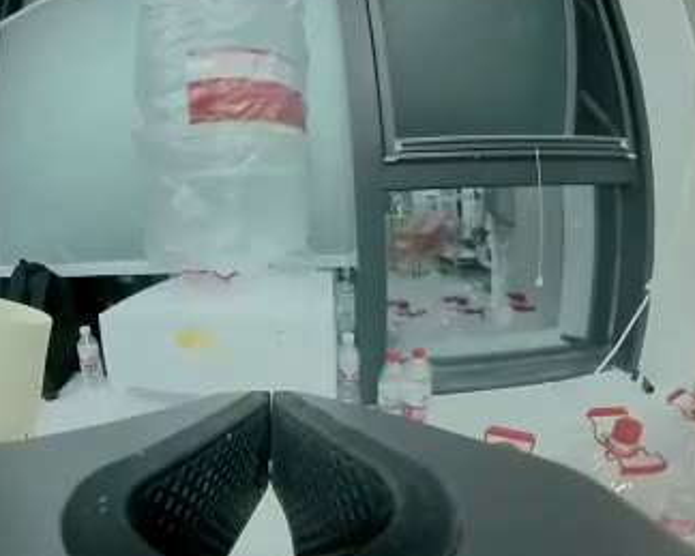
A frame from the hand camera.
Report the depth value at the spot at pixel (x=7, y=432). In inches, please. Digits only.
5.6
am i right that the spot at pixel (x=252, y=335) is further from camera than the spot at pixel (x=26, y=86)
True or false?
False
The spot at pixel (x=65, y=91) or the spot at pixel (x=290, y=116), farther from camera?
spot at pixel (x=65, y=91)
Along the viewing direction, how far away is the spot at pixel (x=451, y=33)? In inches, please. Digits only.
35.7
Tell me how far into the scene the spot at pixel (x=331, y=18) sits, measured from the camera. In inches, please. Digits only.
33.4
Find the real distance, not the image one, between the spot at pixel (x=331, y=18) and the spot at pixel (x=451, y=33). In inches, please. Digits only.
15.8
